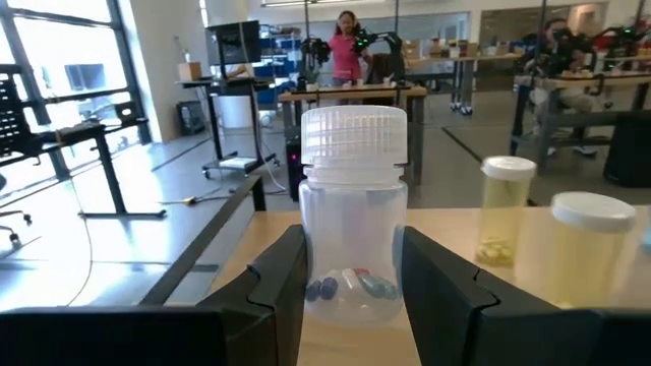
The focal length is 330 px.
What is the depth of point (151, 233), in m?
2.42
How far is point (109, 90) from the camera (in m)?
3.75
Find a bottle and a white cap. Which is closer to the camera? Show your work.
Bottle: at (353, 148), depth ≈ 9.1 cm
White cap: at (591, 211), depth ≈ 13.1 cm
Depths: 9.1 < 13.1
Answer: bottle
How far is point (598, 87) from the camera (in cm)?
264.8
